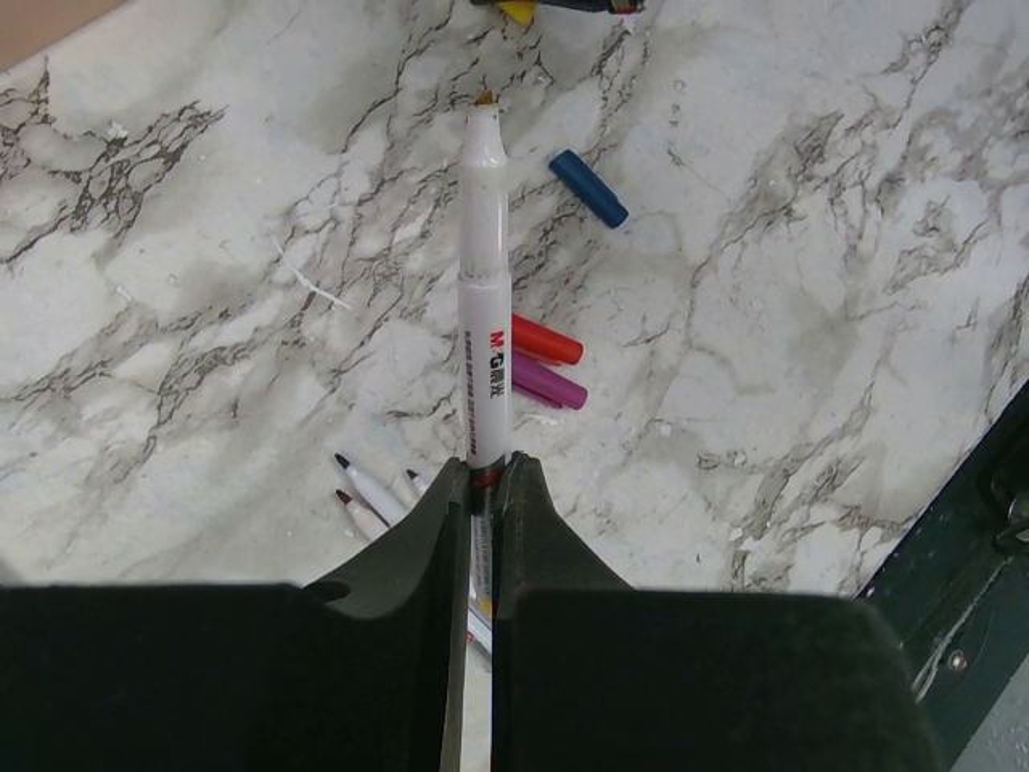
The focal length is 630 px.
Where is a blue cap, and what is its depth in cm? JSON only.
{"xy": [569, 168], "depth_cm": 27.6}
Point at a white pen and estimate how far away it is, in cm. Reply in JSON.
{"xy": [484, 280], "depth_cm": 10.6}
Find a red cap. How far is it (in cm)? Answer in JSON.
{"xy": [537, 341], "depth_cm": 27.1}
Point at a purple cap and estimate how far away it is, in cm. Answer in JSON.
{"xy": [537, 381], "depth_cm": 27.2}
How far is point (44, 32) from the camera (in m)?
0.215
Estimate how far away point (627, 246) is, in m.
0.296
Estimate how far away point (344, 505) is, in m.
0.256
